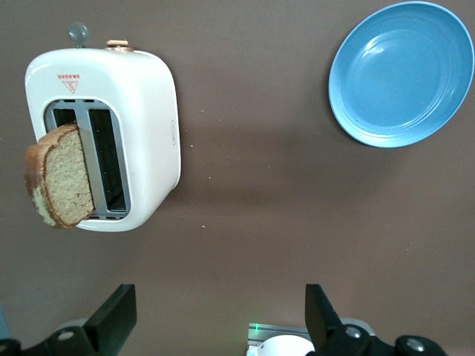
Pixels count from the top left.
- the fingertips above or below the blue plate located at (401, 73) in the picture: Below
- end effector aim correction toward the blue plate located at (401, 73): Right by 25 centimetres / up by 20 centimetres
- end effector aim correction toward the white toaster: Left by 10 centimetres / up by 13 centimetres
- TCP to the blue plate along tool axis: 28 centimetres
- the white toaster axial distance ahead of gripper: 18 centimetres
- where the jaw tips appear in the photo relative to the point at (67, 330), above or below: Above
